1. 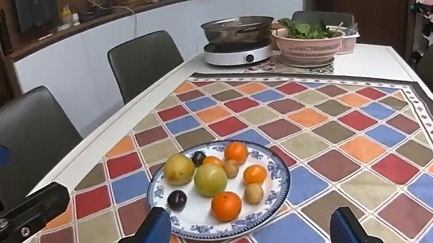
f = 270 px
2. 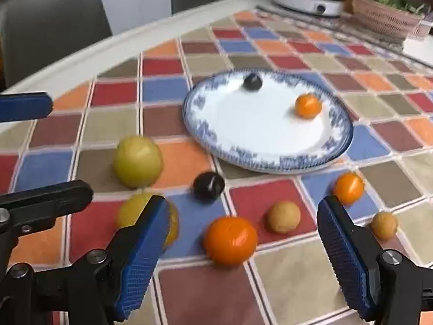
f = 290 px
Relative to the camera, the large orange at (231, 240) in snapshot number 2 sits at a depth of 192 mm.
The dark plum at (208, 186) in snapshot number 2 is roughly 27 mm across.
